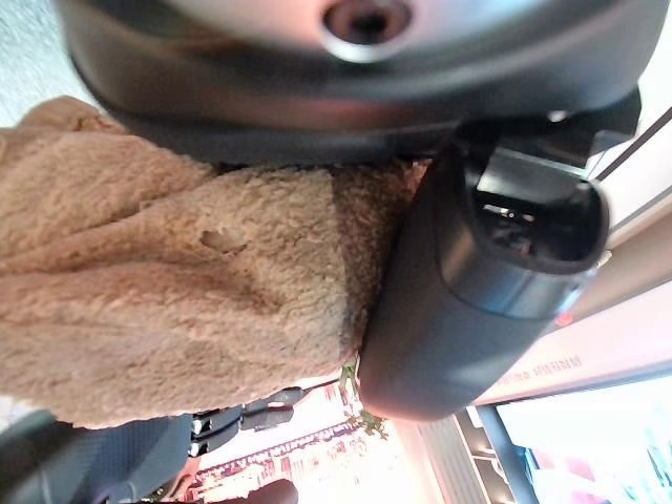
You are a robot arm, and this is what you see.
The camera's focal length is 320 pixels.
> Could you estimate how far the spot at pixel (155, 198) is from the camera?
7.5 centimetres.
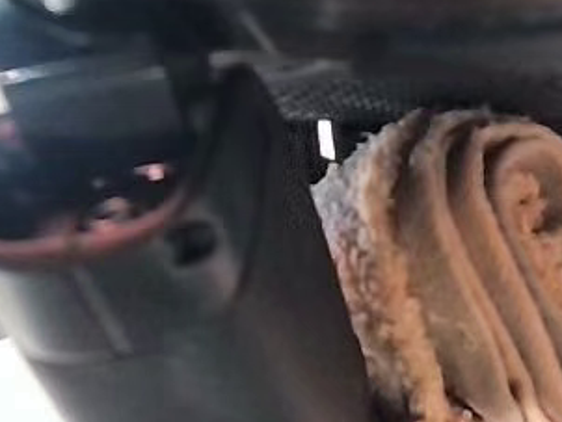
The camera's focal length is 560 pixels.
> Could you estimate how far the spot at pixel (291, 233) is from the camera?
6.6 centimetres.
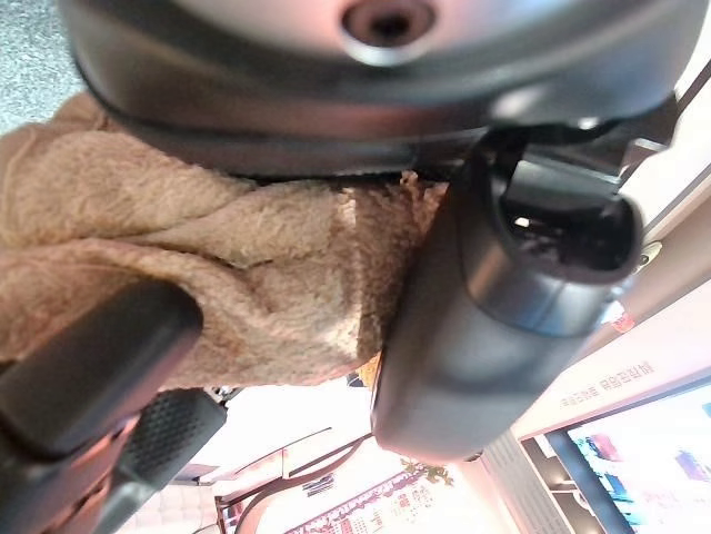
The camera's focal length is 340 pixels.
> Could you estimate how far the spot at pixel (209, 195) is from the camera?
8.3 centimetres.
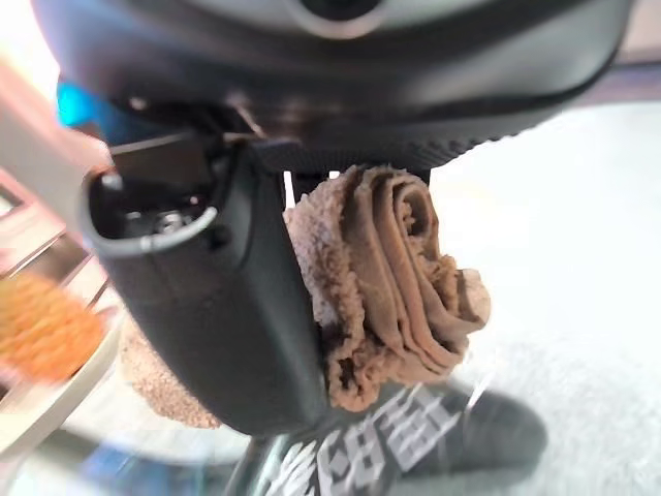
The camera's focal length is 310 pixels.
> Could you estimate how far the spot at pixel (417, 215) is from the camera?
9.0 centimetres.
